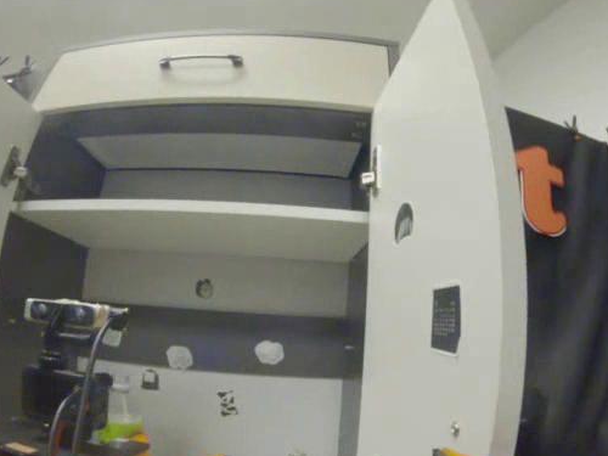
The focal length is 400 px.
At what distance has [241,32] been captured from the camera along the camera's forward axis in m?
0.517

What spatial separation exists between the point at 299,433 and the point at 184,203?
0.482 m

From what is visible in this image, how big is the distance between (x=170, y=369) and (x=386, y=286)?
460 mm

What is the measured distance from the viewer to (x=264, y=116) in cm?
49.2

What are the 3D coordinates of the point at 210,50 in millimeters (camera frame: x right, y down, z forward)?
(-131, -289, 489)

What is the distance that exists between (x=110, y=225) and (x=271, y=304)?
31.5 centimetres

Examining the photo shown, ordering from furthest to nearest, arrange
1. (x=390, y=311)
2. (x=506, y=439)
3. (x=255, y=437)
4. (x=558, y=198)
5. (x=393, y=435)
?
(x=558, y=198), (x=255, y=437), (x=390, y=311), (x=393, y=435), (x=506, y=439)

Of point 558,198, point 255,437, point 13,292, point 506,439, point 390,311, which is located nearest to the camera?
point 506,439

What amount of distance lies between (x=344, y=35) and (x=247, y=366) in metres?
0.632

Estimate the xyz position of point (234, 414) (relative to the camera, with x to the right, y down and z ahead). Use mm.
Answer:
(-126, 358, 592)

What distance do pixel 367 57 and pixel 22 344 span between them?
65.9 cm

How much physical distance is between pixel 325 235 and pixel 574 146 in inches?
37.20

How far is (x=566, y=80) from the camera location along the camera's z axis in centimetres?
130.8

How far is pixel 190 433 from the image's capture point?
0.571 metres

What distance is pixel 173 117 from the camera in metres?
0.491

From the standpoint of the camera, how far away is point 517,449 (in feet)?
2.232

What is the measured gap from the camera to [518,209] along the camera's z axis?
167 millimetres

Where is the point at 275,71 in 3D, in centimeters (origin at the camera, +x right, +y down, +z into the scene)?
(-3.9, -23.8, 48.0)

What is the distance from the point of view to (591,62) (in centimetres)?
115.8

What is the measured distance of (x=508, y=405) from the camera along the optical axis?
13.6cm

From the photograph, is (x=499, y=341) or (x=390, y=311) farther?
(x=390, y=311)

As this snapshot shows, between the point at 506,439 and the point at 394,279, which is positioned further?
the point at 394,279

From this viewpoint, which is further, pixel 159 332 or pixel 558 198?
pixel 558 198
